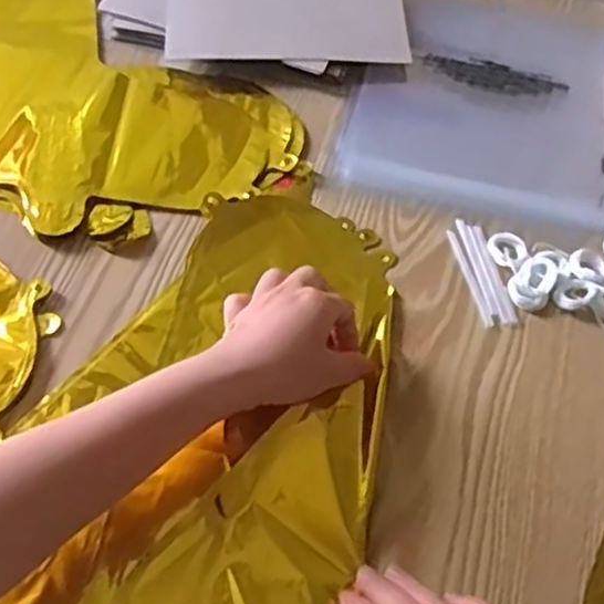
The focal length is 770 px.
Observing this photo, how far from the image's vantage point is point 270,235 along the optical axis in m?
0.551

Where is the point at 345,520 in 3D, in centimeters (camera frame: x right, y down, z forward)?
(2.5, 12.6, 43.7)

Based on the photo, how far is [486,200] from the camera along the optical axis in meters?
0.582

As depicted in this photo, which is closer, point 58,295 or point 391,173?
point 58,295

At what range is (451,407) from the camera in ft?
1.594

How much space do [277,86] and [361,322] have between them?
22.6cm

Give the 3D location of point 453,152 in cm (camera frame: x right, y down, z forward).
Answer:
(11.5, -11.4, 60.6)

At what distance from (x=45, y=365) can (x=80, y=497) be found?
13.8 centimetres

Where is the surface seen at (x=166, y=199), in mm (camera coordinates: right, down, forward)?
(-98, -73, 561)

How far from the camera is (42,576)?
41.7 cm

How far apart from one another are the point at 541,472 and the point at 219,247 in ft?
0.847

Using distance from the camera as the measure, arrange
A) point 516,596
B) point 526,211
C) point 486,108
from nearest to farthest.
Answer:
point 516,596 → point 526,211 → point 486,108

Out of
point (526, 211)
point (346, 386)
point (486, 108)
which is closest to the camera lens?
point (346, 386)

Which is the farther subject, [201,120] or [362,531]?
[201,120]

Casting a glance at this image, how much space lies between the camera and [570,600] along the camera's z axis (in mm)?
427

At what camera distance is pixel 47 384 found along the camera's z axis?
18.85 inches

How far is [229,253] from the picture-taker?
538 mm

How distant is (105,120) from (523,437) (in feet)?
1.257

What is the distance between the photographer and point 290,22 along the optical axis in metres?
0.637

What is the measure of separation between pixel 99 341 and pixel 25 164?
0.512 ft

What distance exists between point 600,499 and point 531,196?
232 mm

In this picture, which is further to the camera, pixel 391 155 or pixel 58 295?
pixel 391 155

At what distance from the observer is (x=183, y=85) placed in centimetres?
62.6
